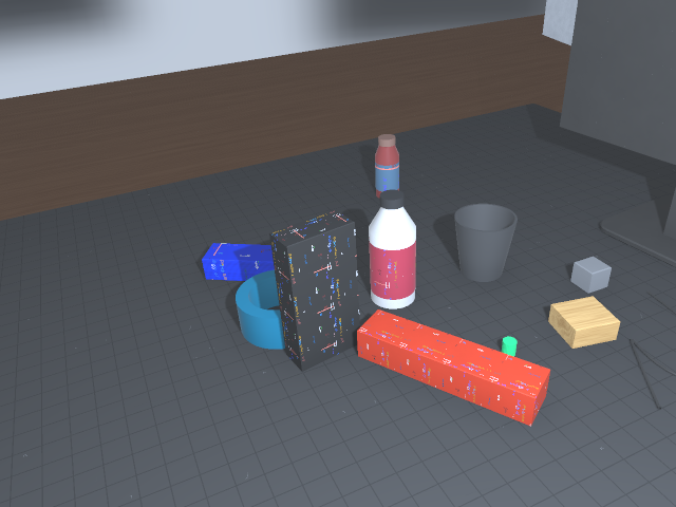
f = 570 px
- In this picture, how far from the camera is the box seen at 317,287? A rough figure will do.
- 626 mm
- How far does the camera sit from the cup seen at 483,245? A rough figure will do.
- 762 mm
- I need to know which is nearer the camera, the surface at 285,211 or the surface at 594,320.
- the surface at 594,320
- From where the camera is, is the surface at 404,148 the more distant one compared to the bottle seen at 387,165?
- yes
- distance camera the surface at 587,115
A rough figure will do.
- 952 mm
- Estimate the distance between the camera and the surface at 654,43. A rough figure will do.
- 817 mm
